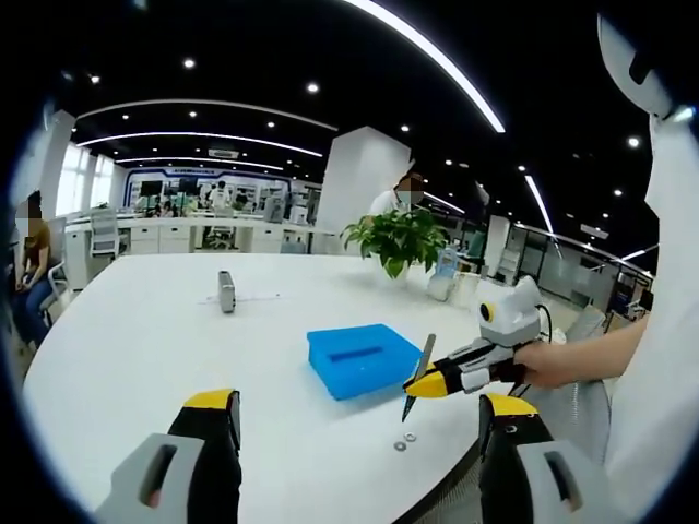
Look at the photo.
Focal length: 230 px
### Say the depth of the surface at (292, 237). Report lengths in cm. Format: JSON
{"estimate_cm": 411.2}

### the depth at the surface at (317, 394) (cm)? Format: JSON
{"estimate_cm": 30.0}

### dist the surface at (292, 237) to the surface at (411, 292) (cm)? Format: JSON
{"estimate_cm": 364.7}

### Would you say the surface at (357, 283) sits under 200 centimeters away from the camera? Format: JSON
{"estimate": true}

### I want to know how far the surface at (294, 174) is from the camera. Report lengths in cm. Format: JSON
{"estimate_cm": 538.8}

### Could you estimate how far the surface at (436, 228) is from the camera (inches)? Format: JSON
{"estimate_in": 33.6}

